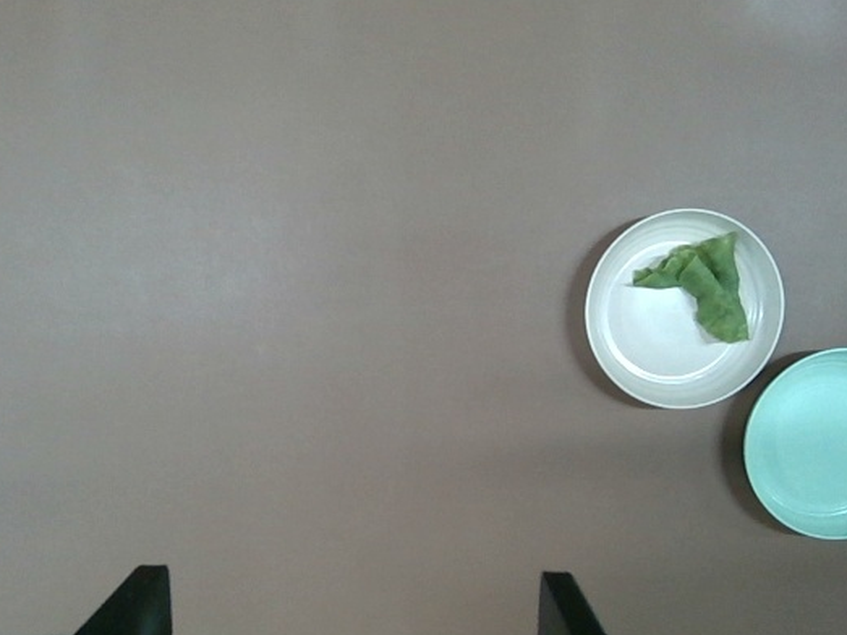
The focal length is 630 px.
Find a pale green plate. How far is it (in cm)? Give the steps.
Position in the image: (828, 430)
Edge pixels: (825, 352), (825, 538)
Span in the image = 538 − 352 = 186 px
Physical span ≈ 19.4 cm
Depth = focal length × physical span ÷ span in the image = 630 × 19.4 ÷ 186 = 65.7 cm
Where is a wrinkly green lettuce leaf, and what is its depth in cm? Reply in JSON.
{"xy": [702, 269], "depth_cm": 60.9}
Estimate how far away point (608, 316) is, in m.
0.635
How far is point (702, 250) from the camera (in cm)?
61.8
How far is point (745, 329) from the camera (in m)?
0.622
